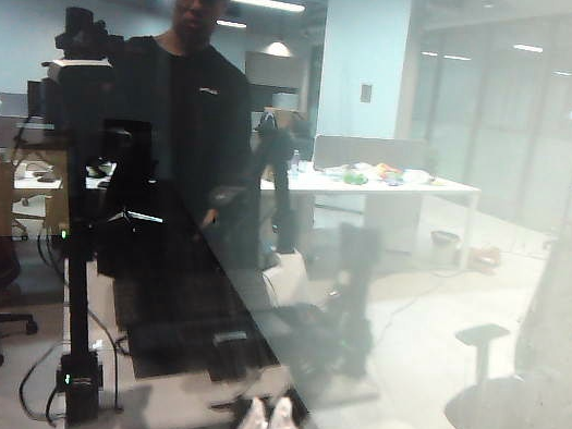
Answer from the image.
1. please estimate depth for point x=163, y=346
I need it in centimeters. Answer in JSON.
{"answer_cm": 126.5}
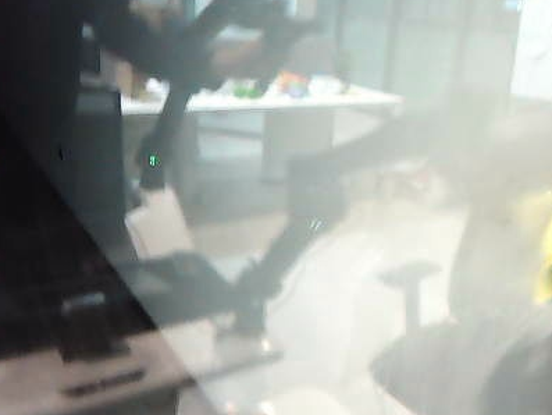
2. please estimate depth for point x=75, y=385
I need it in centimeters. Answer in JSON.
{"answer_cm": 111.6}
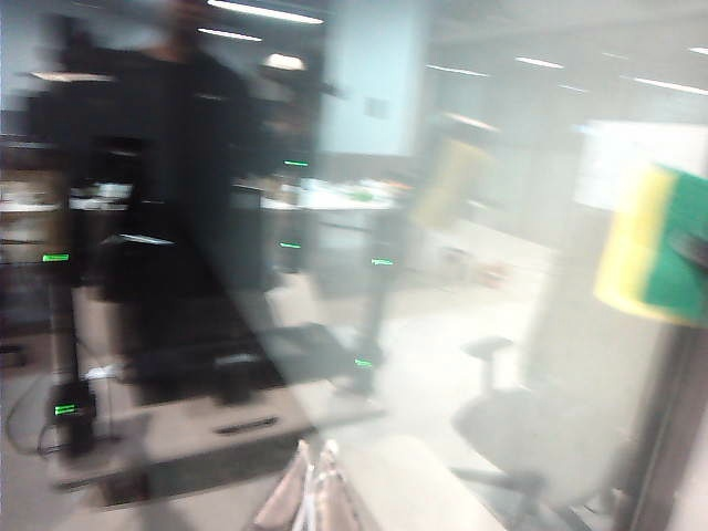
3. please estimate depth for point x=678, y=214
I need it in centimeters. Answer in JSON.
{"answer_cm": 33.6}
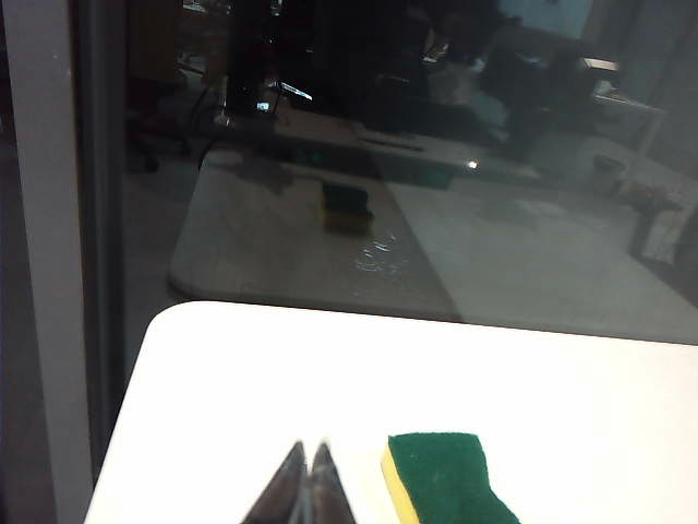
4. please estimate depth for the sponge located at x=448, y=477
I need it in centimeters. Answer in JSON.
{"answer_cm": 31.7}
